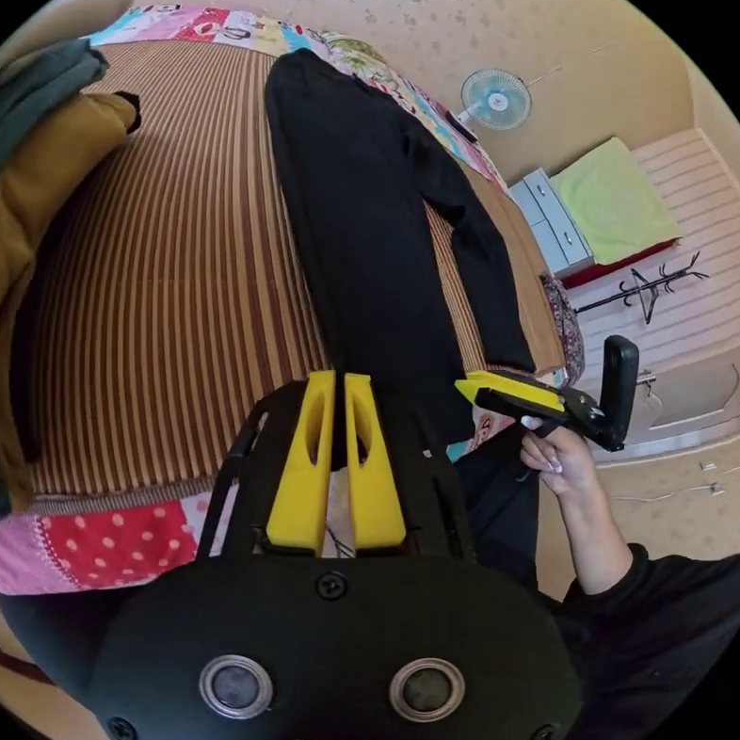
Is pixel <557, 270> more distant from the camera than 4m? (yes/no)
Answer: no
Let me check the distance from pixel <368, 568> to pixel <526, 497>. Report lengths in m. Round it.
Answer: Best guess: 0.51m.
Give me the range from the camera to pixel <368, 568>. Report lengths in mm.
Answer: Maybe 48mm.
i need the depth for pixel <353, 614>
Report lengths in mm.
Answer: 39mm or so.
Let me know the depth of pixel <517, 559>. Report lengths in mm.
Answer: About 346mm.
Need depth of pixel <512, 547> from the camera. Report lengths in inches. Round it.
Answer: Roughly 14in from the viewpoint.
